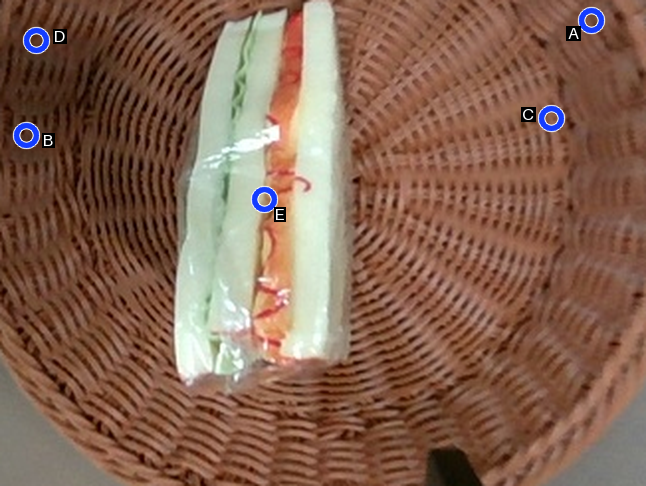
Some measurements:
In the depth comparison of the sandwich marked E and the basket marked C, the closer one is the sandwich.
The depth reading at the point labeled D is 307 mm.
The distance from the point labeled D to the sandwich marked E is 131 mm.
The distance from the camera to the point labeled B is 324 mm.
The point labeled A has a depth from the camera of 279 mm.
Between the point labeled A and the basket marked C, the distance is 46 mm.
